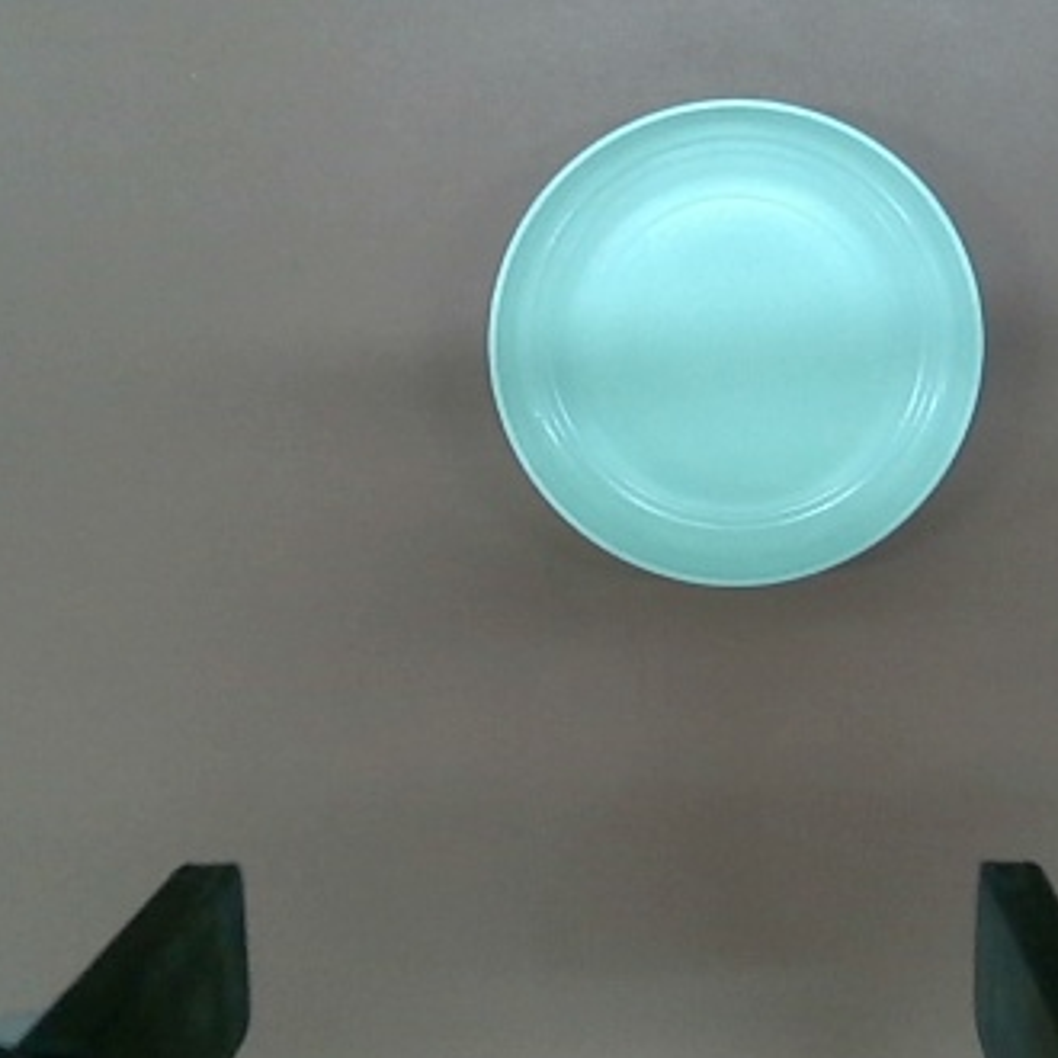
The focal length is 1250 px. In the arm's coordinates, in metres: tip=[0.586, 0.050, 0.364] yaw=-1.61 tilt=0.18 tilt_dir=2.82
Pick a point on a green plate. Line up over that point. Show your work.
Green plate: at (738, 347)
Going straight down, the gripper lands at: (711, 344)
Gap right in the image ≈ 0.011 m
Gap up in the image ≈ -0.002 m
Image right, in the arm's axes = (cos(yaw), sin(yaw)) = (cos(-1.61), sin(-1.61)) = (-0.039, -0.999)
Image up, in the arm's axes = (-sin(yaw), cos(yaw)) = (0.999, -0.039)
Move = gap right · image right + gap up · image up = 0.011 · (-0.039, -0.999) + (-0.002) · (0.999, -0.039) = (-0.002, -0.011) m
New position = tip + move = (0.586, 0.050) + (-0.002, -0.011) = (0.584, 0.039) m
Length of the move = √((-0.002)² + (-0.011)²) = 0.011 m
Lined up before the move (within 0.02 m)? 0.011 < 0.02, so yes
